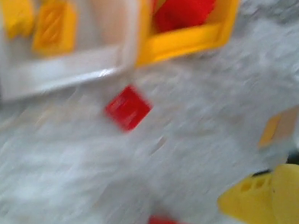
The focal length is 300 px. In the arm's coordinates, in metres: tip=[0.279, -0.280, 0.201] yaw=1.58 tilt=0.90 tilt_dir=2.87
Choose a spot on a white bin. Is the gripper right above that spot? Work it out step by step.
White bin: at (59, 78)
Spot straight below the gripper: (48, 191)
Offset right in the picture ≈ -0.003 m
Offset up in the picture ≈ 0.088 m
Picture right, in the arm's axes = (cos(yaw), sin(yaw)) = (cos(1.58), sin(1.58)) = (-0.009, 1.000)
Picture up, in the arm's axes = (-sin(yaw), cos(yaw)) = (-1.000, -0.009)
Move = offset right × picture right + offset up × picture up = -0.003 × (-0.009, 1.000) + 0.088 × (-1.000, -0.009) = (-0.088, -0.004) m
Target = tip + move = (0.279, -0.280) + (-0.088, -0.004) = (0.191, -0.284) m
Distance to move = √((-0.088)² + (-0.004)²) = 0.088 m
Lined up (within 0.02 m)? 0.088 ≥ 0.02, so no
